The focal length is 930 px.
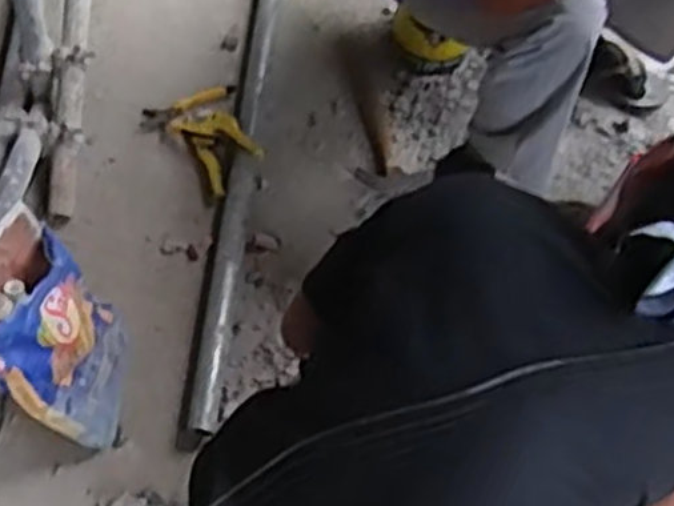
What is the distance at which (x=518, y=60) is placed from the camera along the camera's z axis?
1.49 meters

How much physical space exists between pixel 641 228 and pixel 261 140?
0.99m

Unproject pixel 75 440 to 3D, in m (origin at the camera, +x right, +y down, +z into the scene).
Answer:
(-0.401, 0.287, 1.370)

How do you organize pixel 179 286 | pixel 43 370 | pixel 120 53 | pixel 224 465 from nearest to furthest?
pixel 224 465, pixel 43 370, pixel 179 286, pixel 120 53

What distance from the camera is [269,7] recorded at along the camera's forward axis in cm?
196.3

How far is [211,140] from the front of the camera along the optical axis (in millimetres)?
1782

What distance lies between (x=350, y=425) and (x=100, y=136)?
102.7 cm

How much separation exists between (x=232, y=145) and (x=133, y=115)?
0.21m

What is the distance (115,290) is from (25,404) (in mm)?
366

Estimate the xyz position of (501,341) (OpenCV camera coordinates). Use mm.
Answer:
(154, 87, 922)

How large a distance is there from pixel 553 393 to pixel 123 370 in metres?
0.78

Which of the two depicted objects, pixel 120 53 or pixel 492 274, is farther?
pixel 120 53

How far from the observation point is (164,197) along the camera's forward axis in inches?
67.86

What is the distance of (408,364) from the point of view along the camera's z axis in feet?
3.09

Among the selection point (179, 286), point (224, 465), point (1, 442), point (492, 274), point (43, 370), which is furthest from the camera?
point (179, 286)

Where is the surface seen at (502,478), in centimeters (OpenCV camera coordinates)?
(16.2, 22.4, 93.8)

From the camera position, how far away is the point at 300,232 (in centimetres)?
171.2

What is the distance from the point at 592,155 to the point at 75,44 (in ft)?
3.26

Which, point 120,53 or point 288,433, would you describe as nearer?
point 288,433

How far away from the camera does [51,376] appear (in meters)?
1.31

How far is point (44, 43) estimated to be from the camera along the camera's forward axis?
166.3 centimetres

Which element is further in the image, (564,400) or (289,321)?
(289,321)

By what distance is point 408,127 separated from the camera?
1.87 m
